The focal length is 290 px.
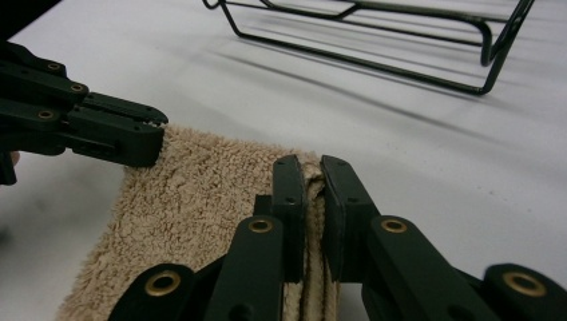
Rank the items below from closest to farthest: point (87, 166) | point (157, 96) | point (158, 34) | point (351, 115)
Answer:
point (351, 115), point (87, 166), point (157, 96), point (158, 34)

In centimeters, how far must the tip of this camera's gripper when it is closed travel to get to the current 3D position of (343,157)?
5.7

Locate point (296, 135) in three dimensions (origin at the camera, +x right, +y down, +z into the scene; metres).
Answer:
(0.008, -0.015, 0.181)

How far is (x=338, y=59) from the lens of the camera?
0.206 meters

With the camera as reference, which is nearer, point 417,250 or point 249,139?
point 417,250

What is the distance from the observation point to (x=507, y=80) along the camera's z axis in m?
0.159

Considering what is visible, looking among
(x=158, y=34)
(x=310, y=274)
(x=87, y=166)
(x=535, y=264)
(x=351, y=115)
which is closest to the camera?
(x=310, y=274)

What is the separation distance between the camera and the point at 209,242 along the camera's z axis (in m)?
0.123

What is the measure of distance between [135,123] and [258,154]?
0.209 feet

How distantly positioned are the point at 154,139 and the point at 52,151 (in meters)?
0.046

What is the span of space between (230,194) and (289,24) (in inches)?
7.13

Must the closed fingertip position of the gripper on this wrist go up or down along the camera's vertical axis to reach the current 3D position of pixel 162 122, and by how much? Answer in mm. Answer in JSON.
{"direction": "up", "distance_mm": 25}

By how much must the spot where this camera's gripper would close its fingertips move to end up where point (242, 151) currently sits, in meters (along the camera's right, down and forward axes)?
(-0.026, -0.010, 0.015)

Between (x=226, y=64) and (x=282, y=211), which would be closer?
(x=282, y=211)

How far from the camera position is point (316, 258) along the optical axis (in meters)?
0.087

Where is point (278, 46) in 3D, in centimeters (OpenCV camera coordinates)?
(-0.3, -9.3, 23.6)

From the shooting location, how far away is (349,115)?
0.177 m

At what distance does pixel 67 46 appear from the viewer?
36.7cm

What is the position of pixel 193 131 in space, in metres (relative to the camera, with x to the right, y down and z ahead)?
(-0.046, -0.014, 0.148)

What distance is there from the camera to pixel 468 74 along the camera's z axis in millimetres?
168

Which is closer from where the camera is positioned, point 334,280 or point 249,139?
point 334,280

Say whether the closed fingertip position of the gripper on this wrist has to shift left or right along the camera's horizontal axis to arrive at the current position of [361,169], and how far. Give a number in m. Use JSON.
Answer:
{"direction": "right", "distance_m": 0.033}

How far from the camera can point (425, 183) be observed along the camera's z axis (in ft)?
0.465

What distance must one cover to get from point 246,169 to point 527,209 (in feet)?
0.398

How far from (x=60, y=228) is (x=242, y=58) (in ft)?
0.599

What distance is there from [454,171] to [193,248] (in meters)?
0.127

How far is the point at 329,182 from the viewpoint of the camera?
88 mm
